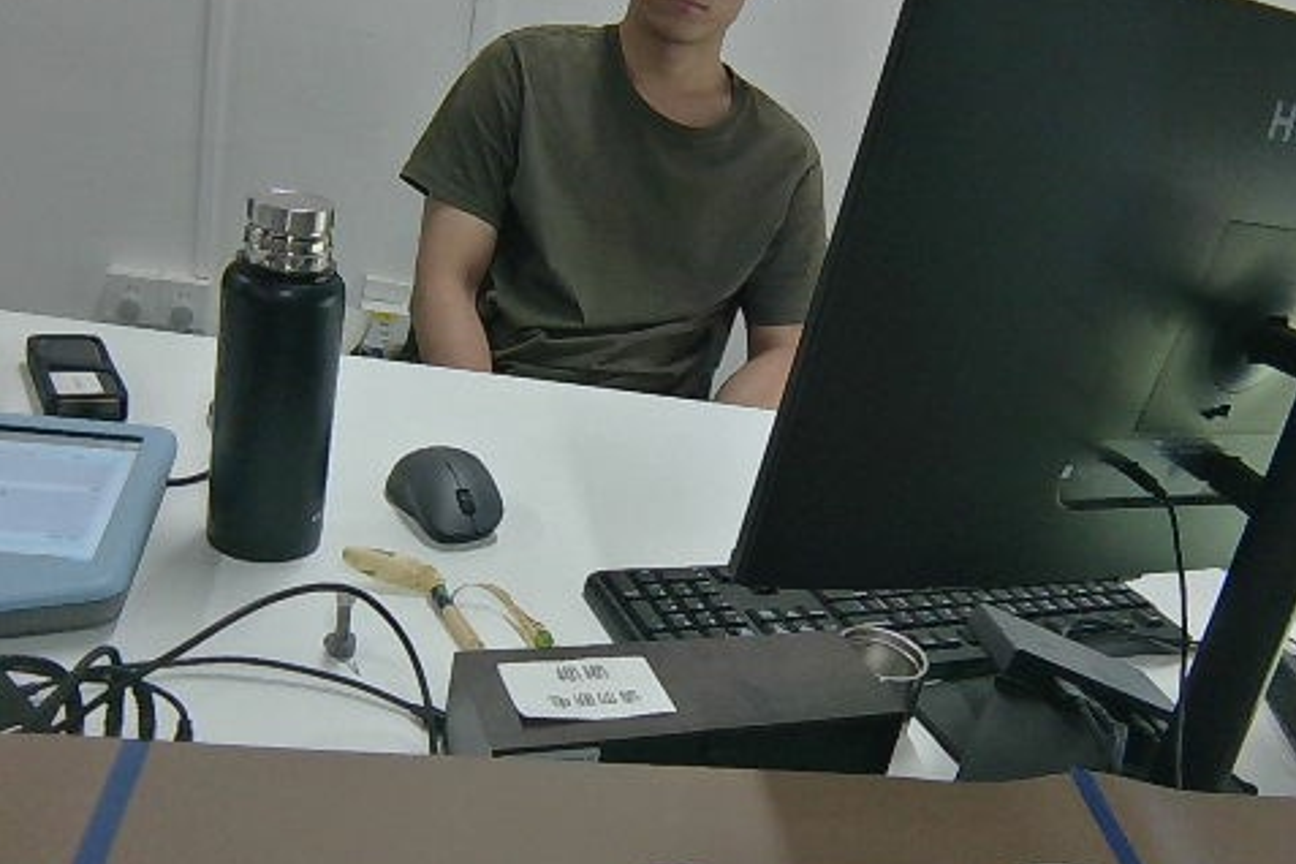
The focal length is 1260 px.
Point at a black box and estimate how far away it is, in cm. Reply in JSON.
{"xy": [764, 702], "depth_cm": 65.2}
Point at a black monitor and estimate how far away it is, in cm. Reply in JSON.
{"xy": [1126, 167], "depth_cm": 57.8}
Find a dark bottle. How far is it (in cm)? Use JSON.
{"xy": [281, 316], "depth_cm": 73.3}
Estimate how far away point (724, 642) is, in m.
0.698
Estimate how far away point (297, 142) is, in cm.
220.0
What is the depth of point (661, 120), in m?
1.492
